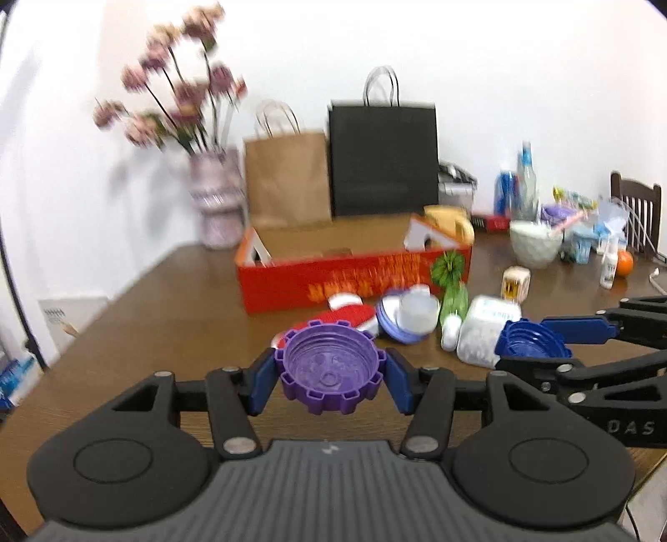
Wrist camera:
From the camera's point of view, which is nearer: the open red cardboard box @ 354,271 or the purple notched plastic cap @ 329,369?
purple notched plastic cap
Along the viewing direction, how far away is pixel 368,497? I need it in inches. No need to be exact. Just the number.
2
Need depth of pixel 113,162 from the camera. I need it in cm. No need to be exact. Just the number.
71
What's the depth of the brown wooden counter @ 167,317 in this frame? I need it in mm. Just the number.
403
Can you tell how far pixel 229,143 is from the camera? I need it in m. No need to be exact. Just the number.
0.74
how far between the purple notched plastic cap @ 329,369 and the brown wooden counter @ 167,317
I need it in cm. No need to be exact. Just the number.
35
